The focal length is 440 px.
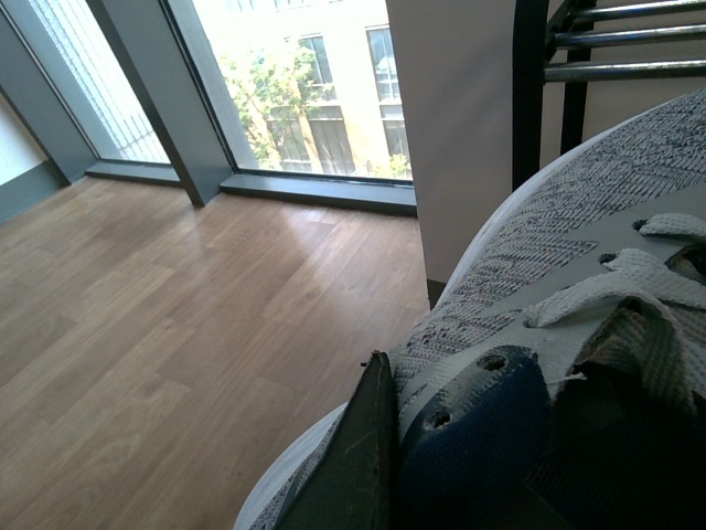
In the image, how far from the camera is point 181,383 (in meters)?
1.115

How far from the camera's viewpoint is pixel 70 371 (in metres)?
1.254

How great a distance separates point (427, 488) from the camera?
0.211ft

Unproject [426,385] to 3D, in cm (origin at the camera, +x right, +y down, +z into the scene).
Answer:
(1.4, 2.1, 8.1)

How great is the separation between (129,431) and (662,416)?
3.848 feet

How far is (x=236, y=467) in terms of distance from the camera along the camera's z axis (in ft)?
2.948

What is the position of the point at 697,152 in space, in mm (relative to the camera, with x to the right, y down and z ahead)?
(97, -33, 122)

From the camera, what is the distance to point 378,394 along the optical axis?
0.264ft

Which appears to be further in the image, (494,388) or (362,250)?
(362,250)

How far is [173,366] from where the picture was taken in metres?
1.174

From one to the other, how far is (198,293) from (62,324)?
485mm

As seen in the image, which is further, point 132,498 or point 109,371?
point 109,371

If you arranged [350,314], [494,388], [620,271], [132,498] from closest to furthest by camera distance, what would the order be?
1. [494,388]
2. [620,271]
3. [132,498]
4. [350,314]

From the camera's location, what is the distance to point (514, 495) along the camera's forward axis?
62 millimetres

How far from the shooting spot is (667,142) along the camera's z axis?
13.2cm

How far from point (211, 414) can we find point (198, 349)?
241mm

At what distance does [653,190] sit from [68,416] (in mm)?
1343
